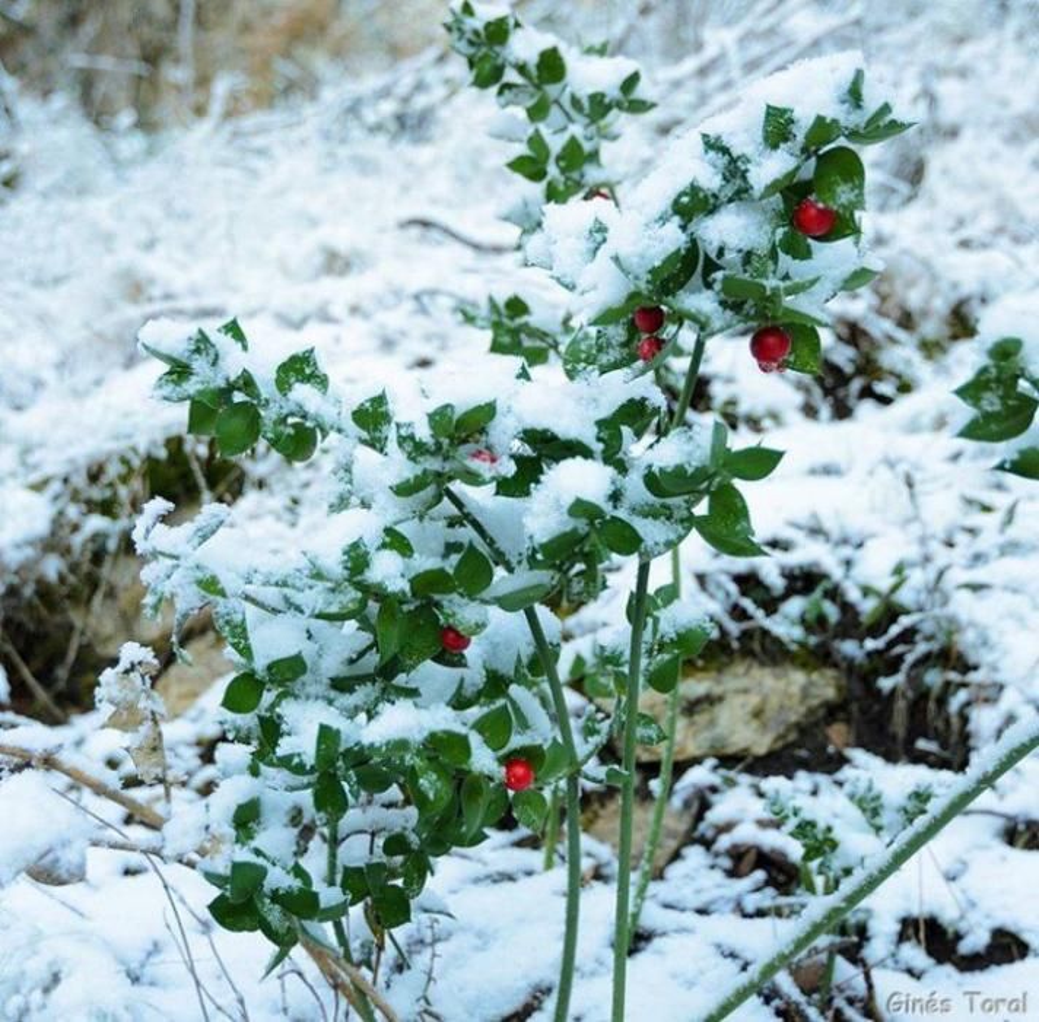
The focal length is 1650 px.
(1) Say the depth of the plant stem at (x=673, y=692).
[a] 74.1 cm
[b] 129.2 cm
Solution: [a] 74.1 cm
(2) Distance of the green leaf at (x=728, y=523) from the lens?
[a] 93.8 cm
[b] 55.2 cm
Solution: [b] 55.2 cm
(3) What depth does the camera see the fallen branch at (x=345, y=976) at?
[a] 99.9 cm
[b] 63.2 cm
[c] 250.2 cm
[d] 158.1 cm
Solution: [b] 63.2 cm
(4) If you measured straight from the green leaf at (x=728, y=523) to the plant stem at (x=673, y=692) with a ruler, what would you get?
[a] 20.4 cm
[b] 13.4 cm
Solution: [a] 20.4 cm
